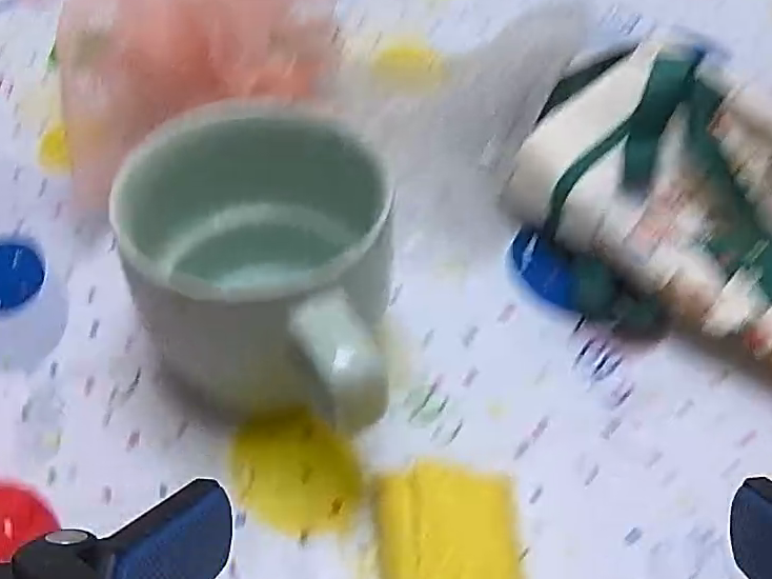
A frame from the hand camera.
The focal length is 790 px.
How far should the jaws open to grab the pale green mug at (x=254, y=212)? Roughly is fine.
approximately 8cm
